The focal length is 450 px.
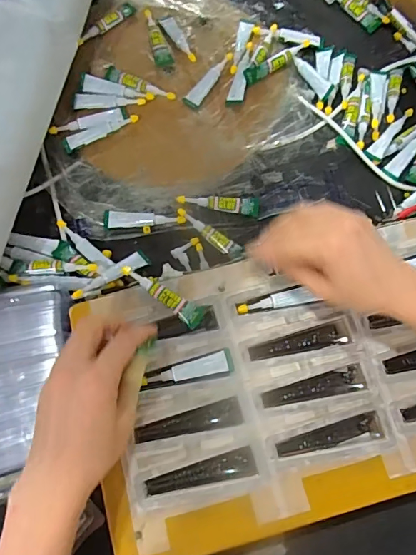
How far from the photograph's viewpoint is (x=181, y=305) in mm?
392

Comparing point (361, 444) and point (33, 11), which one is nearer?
point (361, 444)

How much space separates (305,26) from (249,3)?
0.249 feet

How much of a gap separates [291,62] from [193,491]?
1.501 ft

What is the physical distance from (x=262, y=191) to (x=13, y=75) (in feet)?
0.86

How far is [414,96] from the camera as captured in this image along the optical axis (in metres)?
0.51

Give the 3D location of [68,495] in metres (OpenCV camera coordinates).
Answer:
(-0.088, 0.137, 0.280)

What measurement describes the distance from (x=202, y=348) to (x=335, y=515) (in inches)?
6.75

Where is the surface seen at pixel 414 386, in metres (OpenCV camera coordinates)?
(0.178, 0.094, 0.382)

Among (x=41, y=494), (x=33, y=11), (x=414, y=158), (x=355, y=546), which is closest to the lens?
(x=41, y=494)

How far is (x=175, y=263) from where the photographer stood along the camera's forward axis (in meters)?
0.44

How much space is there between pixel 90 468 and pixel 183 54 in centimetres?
43.7

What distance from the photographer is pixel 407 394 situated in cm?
38.0

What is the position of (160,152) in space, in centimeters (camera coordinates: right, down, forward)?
(-5.0, -13.3, 48.1)

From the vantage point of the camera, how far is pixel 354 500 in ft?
1.17

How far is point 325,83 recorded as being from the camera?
501 mm

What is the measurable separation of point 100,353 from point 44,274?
0.14m

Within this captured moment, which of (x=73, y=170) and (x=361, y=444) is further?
(x=73, y=170)

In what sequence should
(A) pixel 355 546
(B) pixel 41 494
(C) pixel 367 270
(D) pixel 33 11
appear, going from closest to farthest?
(B) pixel 41 494
(C) pixel 367 270
(A) pixel 355 546
(D) pixel 33 11

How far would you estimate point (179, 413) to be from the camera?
377 millimetres

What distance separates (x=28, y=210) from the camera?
455mm

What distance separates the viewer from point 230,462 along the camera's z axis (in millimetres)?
366

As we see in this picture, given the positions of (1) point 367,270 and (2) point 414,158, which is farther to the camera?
(2) point 414,158
